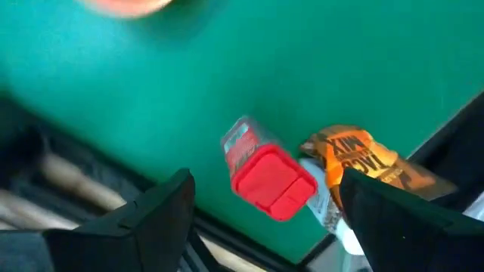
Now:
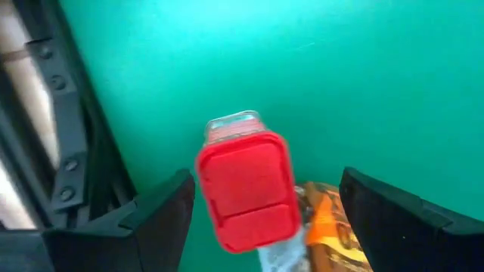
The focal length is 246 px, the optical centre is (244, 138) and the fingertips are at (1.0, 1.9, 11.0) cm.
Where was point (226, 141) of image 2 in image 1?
[242, 167]
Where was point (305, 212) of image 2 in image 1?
[320, 160]
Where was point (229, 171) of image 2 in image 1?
[255, 182]
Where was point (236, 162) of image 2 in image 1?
[256, 176]
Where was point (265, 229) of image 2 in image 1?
[297, 197]
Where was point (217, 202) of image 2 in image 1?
[259, 202]
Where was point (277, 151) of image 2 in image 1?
[276, 155]
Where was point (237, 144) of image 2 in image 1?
[250, 166]
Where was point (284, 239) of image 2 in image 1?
[312, 195]
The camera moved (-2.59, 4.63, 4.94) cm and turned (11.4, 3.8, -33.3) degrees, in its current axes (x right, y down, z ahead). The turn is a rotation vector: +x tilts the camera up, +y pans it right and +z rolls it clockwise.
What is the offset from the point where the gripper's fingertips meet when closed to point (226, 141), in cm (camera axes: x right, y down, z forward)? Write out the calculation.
Same point in image 1: (242, 167)
Lens distortion: small
With the camera's turn undone = (242, 167) rotated by (-11.4, -3.8, 33.3) degrees = (195, 205)
Parallax in y = 205 − 141 = 64 px
Pixels from centre = 205 − 138 = 67 px
Depth = (focal length × move down − pixels from centre × move ahead) ÷ parallax = (246 × 4.63 − 67 × 4.94) ÷ 64 = (1138.98 − 330.98) ÷ 64 = 808 ÷ 64 = 12.6 cm
Right of the camera = (x − centre x) × depth ÷ focal length = (226 − 244) × 12.6 ÷ 246 = -0.9 cm
Down from the camera = (y − centre y) × depth ÷ focal length = (141 − 138) × 12.6 ÷ 246 = 0.2 cm
From the fingertips = (right, down, depth) − fingertips = (-0.9, 0.2, 12.6) − (1.0, 1.9, 11.0) = (-1.9, -1.7, 1.6) cm
If I closed now, would that point be between the fingertips? no
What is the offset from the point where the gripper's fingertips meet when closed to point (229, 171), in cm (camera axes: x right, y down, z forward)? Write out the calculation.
Same point in image 1: (255, 182)
Lens distortion: small
With the camera's turn undone = (255, 182) rotated by (-11.4, -3.8, 33.3) degrees = (198, 226)
Parallax in y = 226 − 171 = 55 px
Pixels from centre = 226 − 138 = 88 px
Depth = (focal length × move down − pixels from centre × move ahead) ÷ parallax = (246 × 4.63 − 88 × 4.94) ÷ 55 = (1138.98 − 434.72) ÷ 55 = 704.26 ÷ 55 = 12.8 cm
Right of the camera = (x − centre x) × depth ÷ focal length = (229 − 244) × 12.8 ÷ 246 = -0.8 cm
Down from the camera = (y − centre y) × depth ÷ focal length = (171 − 138) × 12.8 ÷ 246 = 1.7 cm
From the fingertips = (right, down, depth) − fingertips = (-0.8, 1.7, 12.8) − (1.0, 1.9, 11.0) = (-1.8, -0.2, 1.8) cm
If I closed now, would that point be between the fingertips? no
